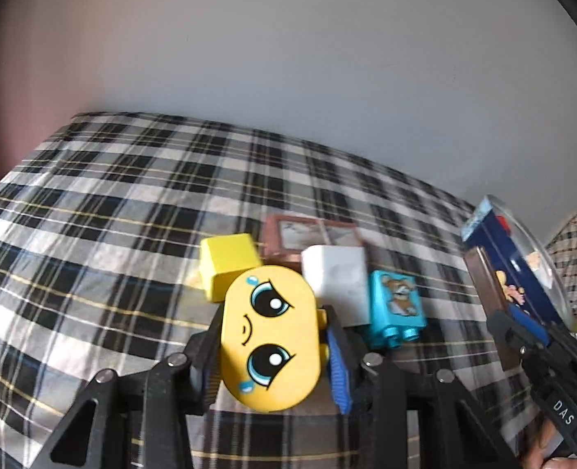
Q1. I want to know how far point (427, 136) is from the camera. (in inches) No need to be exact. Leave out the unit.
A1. 13

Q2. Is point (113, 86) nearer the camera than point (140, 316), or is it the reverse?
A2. point (140, 316)

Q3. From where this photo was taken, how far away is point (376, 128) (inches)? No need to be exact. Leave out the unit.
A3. 13

